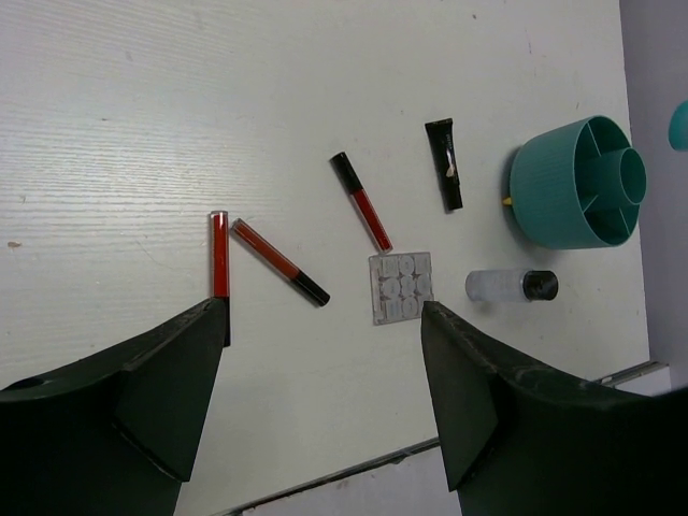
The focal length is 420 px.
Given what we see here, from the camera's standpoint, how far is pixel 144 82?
12.09 inches

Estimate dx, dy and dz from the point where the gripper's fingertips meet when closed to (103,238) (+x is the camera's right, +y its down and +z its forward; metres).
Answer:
(-0.154, -0.033, 0.138)

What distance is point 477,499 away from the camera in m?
0.090

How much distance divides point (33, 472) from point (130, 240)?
0.261m

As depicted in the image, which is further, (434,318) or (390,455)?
(390,455)

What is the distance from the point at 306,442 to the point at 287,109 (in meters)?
0.289

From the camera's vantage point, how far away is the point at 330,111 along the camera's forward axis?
39.1 centimetres

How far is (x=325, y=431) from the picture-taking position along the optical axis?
1.214ft

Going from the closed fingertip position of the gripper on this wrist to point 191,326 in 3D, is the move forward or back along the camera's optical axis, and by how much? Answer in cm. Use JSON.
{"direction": "back", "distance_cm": 3.3}

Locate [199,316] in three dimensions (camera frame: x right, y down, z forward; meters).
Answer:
(-0.040, 0.016, 0.123)

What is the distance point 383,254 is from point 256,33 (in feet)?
0.739

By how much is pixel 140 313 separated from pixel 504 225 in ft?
1.369

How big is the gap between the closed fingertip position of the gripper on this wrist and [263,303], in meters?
0.205

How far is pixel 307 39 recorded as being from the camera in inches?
15.04

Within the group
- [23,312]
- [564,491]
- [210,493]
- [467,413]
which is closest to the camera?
[564,491]

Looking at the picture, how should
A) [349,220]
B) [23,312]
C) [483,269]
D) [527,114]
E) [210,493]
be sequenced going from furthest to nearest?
[527,114] → [483,269] → [349,220] → [210,493] → [23,312]

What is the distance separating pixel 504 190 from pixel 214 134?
1.175ft

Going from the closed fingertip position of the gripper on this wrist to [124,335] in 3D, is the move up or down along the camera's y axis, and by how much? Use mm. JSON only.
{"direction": "down", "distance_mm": 35}

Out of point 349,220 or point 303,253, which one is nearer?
point 303,253

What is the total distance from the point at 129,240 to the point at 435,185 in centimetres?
30.8

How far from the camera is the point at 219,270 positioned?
0.320 metres

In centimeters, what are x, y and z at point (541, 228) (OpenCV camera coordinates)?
(23.1, -3.8, 47.2)

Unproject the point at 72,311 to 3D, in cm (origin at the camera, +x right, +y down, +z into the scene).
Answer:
(-17.4, 3.2, 27.6)

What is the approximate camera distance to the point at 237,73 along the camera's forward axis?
0.345 meters

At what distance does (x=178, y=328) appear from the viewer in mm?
111

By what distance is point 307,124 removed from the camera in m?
0.378

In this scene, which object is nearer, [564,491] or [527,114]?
[564,491]
